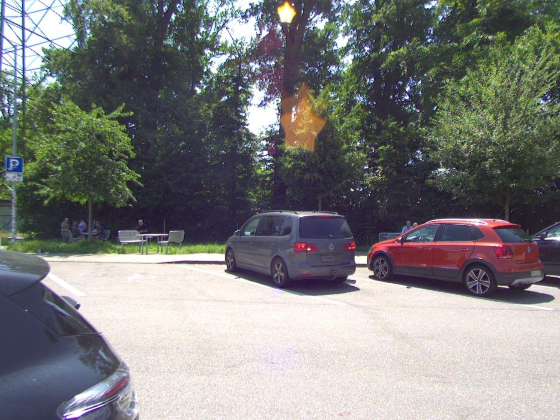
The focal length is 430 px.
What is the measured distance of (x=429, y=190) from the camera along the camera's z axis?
77.8 ft

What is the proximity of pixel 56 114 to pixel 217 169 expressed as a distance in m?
11.7

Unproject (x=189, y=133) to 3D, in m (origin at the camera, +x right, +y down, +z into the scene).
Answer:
(-6.37, -5.14, 29.85)

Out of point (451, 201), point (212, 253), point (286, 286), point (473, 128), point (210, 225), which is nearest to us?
point (286, 286)

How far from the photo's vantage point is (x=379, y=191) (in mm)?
25292

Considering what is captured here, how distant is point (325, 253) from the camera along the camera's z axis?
8.93 meters

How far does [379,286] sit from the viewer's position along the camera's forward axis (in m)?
9.15

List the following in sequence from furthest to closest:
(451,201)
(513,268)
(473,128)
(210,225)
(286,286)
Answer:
1. (210,225)
2. (451,201)
3. (473,128)
4. (286,286)
5. (513,268)

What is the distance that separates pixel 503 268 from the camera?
8019 mm

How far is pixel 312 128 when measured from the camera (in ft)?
62.3

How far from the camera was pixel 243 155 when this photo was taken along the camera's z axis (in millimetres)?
27373

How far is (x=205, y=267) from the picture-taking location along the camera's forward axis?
1231 cm

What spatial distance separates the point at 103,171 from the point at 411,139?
1851 centimetres

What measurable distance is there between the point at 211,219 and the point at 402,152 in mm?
12483

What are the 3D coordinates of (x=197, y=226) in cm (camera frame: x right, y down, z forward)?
(-536, 100, 2749)

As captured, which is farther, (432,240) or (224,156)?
(224,156)

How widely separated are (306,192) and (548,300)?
12.0 meters

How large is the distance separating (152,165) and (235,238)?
16567mm

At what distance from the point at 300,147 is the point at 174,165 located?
11284 millimetres

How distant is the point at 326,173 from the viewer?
1842cm

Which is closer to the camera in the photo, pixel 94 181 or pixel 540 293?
pixel 540 293

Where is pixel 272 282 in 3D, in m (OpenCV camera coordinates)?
(-0.19, 1.58, 9.70)

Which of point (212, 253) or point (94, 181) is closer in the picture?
point (212, 253)
